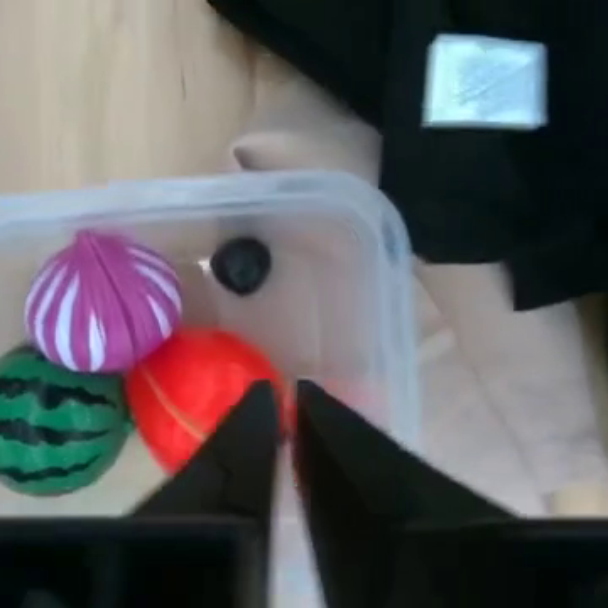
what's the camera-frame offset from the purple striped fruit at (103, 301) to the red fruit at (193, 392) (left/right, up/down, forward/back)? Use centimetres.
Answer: right 2.7, then down 3.1, then forward 1.5
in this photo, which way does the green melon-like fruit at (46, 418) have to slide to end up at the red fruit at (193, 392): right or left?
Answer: right
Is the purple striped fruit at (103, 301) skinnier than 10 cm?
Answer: yes
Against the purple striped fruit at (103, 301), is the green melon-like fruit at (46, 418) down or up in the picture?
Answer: down
